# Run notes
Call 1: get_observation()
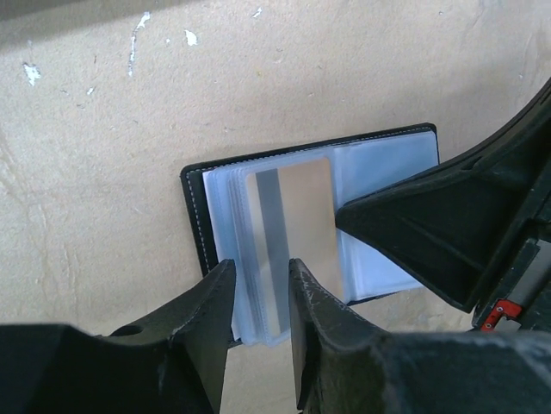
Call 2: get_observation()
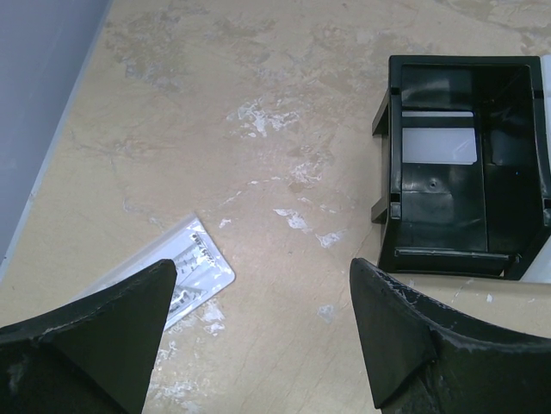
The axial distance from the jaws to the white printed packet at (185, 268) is 10.1 cm.
